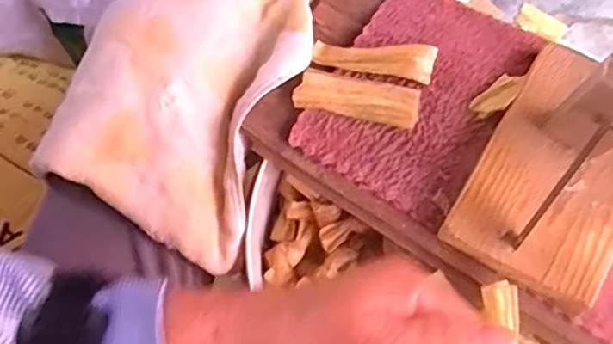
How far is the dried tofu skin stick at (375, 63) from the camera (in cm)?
39.6
